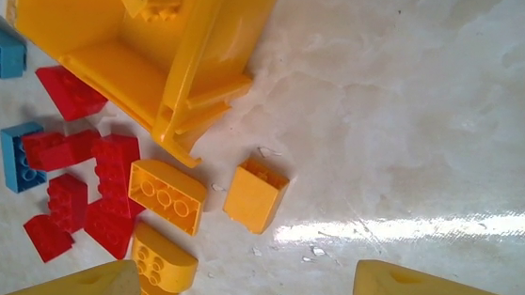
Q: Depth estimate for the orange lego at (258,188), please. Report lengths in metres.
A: 0.229
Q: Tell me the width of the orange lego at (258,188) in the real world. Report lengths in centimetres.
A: 3.2
